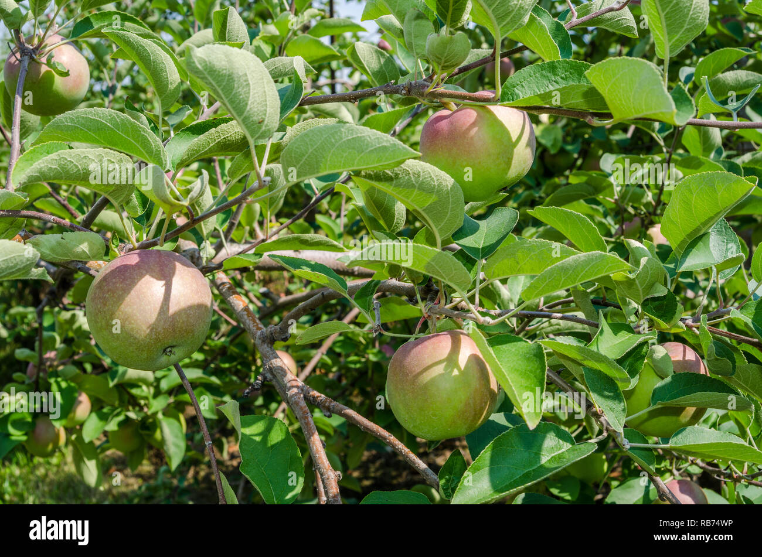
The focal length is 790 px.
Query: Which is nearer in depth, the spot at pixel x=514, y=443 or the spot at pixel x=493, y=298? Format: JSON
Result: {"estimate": "spot at pixel x=514, y=443"}
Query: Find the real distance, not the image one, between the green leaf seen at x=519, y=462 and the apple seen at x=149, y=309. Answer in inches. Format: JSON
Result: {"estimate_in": 8.7}
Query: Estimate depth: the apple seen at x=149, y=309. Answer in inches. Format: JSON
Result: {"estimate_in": 17.6}
